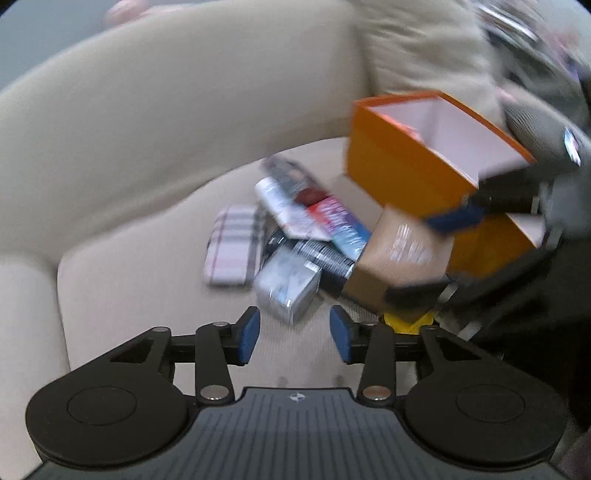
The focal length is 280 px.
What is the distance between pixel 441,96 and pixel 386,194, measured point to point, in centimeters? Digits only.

23.7

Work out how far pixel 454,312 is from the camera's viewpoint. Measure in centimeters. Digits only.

14.3

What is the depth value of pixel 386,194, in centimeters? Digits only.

30.9

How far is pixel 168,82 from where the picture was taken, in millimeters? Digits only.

288

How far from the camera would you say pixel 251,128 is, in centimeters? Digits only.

39.3

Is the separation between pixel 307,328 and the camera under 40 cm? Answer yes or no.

yes

